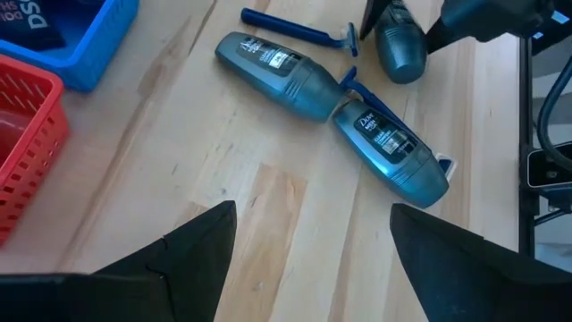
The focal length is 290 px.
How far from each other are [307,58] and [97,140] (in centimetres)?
16.9

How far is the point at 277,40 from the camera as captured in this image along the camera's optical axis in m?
0.273

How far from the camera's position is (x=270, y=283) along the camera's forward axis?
21.4 cm

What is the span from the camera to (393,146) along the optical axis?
0.769ft

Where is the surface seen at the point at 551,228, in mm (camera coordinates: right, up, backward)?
(275, -67, -299)

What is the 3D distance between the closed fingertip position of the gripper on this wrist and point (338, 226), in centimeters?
13.9

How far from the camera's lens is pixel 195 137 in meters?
0.226

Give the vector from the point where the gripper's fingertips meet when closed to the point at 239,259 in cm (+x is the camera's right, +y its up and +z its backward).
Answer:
(-4.6, -5.1, -10.2)

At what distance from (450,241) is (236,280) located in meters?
0.168

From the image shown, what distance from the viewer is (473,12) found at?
0.200 metres

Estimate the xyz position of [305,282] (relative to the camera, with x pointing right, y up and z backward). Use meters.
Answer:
(0.013, -0.091, -0.221)

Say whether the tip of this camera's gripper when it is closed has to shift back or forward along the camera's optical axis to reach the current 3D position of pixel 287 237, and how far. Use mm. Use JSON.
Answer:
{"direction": "forward", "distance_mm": 117}

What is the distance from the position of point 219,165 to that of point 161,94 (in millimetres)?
73

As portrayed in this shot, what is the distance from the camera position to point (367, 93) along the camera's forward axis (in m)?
0.267

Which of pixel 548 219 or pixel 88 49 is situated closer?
pixel 88 49

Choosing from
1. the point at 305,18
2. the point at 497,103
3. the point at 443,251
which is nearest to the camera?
the point at 443,251

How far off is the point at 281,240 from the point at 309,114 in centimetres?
10.1

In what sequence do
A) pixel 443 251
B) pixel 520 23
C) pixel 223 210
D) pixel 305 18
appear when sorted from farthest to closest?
pixel 305 18 > pixel 520 23 > pixel 223 210 > pixel 443 251

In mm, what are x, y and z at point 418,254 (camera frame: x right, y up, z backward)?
(40, -28, -88)

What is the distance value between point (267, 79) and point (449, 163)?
19.6 cm

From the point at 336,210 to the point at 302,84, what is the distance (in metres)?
0.107

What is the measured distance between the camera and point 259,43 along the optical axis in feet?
0.771

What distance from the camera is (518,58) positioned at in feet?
1.240

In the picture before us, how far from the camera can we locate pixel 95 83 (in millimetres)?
207

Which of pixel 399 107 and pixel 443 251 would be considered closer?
pixel 443 251

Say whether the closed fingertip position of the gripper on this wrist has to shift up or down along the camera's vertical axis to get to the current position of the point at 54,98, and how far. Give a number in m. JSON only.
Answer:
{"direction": "up", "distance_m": 0.053}
